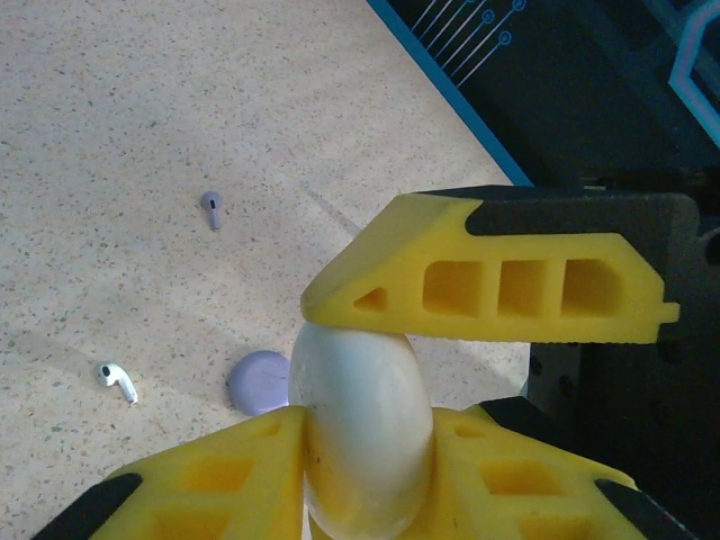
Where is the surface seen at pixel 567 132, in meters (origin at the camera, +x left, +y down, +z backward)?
(-0.288, -0.190, -0.604)

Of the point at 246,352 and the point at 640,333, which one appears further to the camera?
the point at 246,352

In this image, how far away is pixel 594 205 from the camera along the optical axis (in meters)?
0.07

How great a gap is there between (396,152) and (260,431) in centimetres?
47.5

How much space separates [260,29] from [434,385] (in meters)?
0.42

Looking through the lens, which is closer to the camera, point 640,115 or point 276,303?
point 276,303

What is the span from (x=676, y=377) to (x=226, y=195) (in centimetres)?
35.0

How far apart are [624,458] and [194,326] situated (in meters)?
0.28

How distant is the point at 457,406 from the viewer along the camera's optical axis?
41.6 cm

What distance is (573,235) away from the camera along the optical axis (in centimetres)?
7.4

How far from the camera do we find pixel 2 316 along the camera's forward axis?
0.27 m

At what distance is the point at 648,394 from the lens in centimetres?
10.1

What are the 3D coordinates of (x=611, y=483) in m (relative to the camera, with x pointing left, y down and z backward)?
(-0.035, 0.030, -0.061)

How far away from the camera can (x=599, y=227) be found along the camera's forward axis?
7.3 cm

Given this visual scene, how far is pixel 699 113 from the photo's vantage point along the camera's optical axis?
51.0cm

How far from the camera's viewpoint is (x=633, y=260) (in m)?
0.07

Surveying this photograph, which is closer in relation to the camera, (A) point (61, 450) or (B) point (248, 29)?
(A) point (61, 450)
